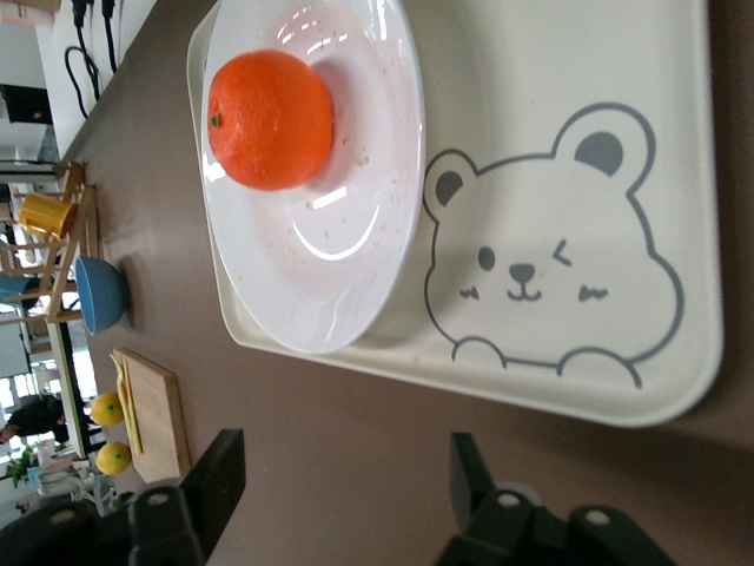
the plate near 355,248 from gripper fingertips: 13 centimetres
the orange near 269,118 L/R of the fingertips: left
the orange near 269,118 axial distance ahead of gripper: 6 centimetres
